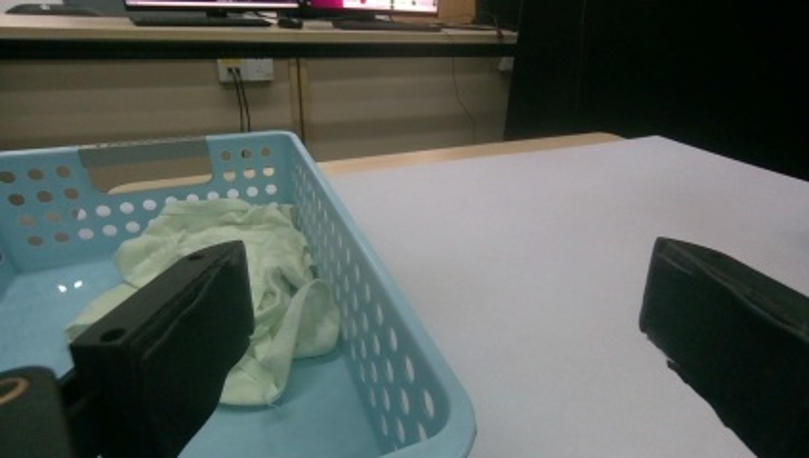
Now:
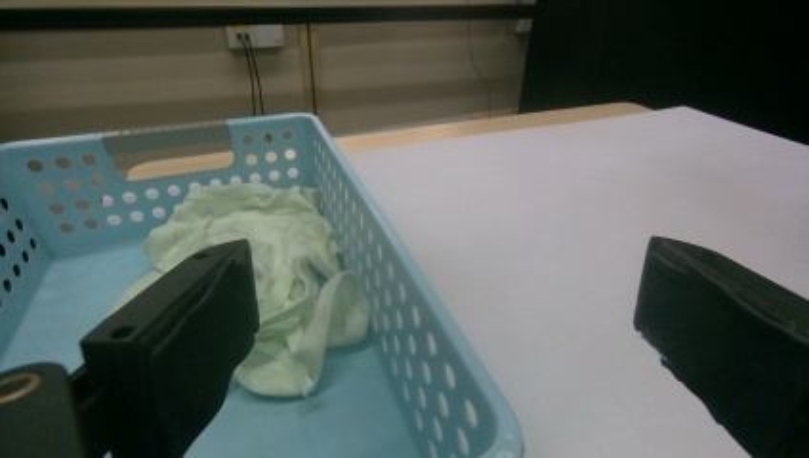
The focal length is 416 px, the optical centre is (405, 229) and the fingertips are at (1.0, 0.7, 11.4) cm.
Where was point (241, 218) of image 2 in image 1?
[216, 232]
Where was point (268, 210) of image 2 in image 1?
[244, 226]
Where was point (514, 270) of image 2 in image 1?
[492, 283]
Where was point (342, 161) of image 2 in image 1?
[319, 176]
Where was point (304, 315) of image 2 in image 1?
[273, 325]
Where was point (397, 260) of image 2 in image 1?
[364, 262]
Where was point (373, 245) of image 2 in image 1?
[342, 250]
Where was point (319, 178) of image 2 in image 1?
[296, 194]
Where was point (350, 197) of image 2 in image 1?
[323, 209]
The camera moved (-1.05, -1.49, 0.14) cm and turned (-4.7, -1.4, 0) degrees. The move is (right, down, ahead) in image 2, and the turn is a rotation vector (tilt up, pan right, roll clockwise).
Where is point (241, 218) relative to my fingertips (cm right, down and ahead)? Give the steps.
Match in image 1: (216, 232)
Lens distortion: small
With the camera's turn undone = (216, 232) rotated by (4.7, 1.4, 0) degrees = (228, 198)
Disparity in y = 198 − 218 = -20 px
Pixels from centre = 198 − 229 = -31 px
Depth = (focal length × move down − pixels from centre × move ahead) ÷ disparity = (416 × (-1.49) − (-31) × 0.14) ÷ (-20) = (-619.84 − (-4.34)) ÷ (-20) = -615.5 ÷ (-20) = 30.8 cm
Right of the camera = (x − centre x) × depth ÷ focal length = (241 − 405) × 30.8 ÷ 416 = -12.1 cm
Down from the camera = (y − centre y) × depth ÷ focal length = (218 − 229) × 30.8 ÷ 416 = -0.8 cm
From the fingertips = (right, down, depth) − fingertips = (-12.1, -0.8, 30.8) − (1.0, 0.7, 11.4) = (-13.1, -1.5, 19.4) cm
Between the fingers? no
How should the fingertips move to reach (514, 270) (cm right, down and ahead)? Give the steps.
Match in image 1: (492, 283)
Lens distortion: small
With the camera's turn undone = (492, 283) rotated by (4.7, 1.4, 0) degrees = (502, 249)
Disparity in y = 249 − 270 = -21 px
Pixels from centre = 249 − 229 = 20 px
Depth = (focal length × move down − pixels from centre × move ahead) ÷ disparity = (416 × (-1.49) − 20 × 0.14) ÷ (-21) = (-619.84 − 2.8) ÷ (-21) = -622.64 ÷ (-21) = 29.6 cm
Right of the camera = (x − centre x) × depth ÷ focal length = (514 − 405) × 29.6 ÷ 416 = 7.8 cm
Down from the camera = (y − centre y) × depth ÷ focal length = (270 − 229) × 29.6 ÷ 416 = 2.9 cm
From the fingertips = (right, down, depth) − fingertips = (7.8, 2.9, 29.6) − (1.0, 0.7, 11.4) = (6.8, 2.2, 18.2) cm
Between the fingers? no
